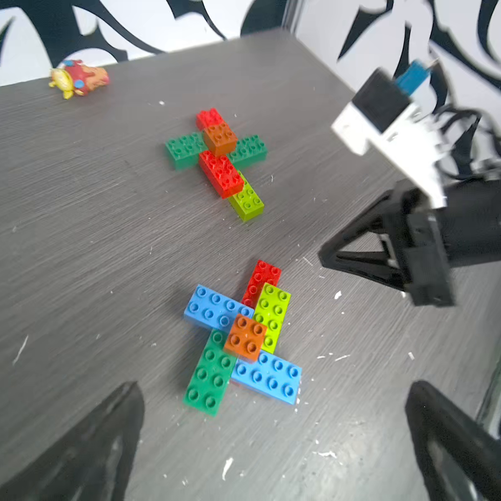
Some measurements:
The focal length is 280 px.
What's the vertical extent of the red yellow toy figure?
About 3.9 centimeters.
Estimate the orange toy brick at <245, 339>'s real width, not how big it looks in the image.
About 3.3 centimeters.
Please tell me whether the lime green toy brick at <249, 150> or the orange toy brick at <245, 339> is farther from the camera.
The lime green toy brick.
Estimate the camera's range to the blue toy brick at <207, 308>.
About 27.9 centimeters.
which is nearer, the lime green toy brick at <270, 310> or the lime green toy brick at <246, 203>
The lime green toy brick at <270, 310>.
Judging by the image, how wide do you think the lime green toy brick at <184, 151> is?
About 4.9 centimeters.
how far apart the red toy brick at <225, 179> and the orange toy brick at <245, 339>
About 19.4 centimeters.
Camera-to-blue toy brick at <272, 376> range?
About 26.8 centimeters.
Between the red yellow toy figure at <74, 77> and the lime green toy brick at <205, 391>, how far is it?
About 43.4 centimeters.
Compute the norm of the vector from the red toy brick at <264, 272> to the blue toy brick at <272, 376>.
About 10.9 centimeters.
